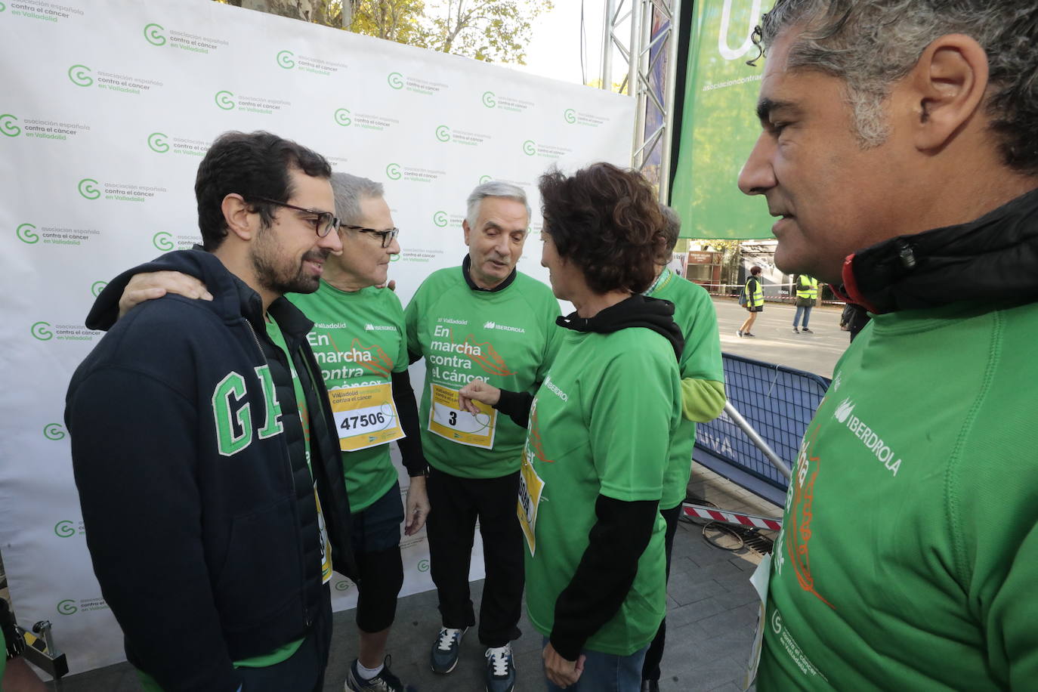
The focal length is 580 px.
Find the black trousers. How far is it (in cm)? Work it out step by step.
Pixel: (458, 552)
Edge pixels: (465, 480), (492, 645)
Span in the image = sqrt((492 - 465)**2 + (645 - 480)**2) = 167 px
Physical span ~ 53.5 cm
Distance = focal length * physical span / span in the image = 580 * 53.5 / 167 = 185.8 cm
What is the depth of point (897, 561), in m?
0.611
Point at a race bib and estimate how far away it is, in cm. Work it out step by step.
Pixel: (529, 501)
Edge pixels: (529, 455), (530, 554)
Span in the image = sqrt((530 - 529)**2 + (554 - 455)**2) = 99 px
Physical span ~ 21.7 cm
Distance = focal length * physical span / span in the image = 580 * 21.7 / 99 = 127.1 cm
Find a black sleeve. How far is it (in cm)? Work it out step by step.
Pixel: (602, 572)
Edge pixels: (563, 656), (637, 501)
Span in the image = sqrt((637 - 563)**2 + (656 - 501)**2) = 172 px
Physical span ~ 30.6 cm
Distance = focal length * physical span / span in the image = 580 * 30.6 / 172 = 103.2 cm
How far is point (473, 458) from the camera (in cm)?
177.4
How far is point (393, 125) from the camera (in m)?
2.005
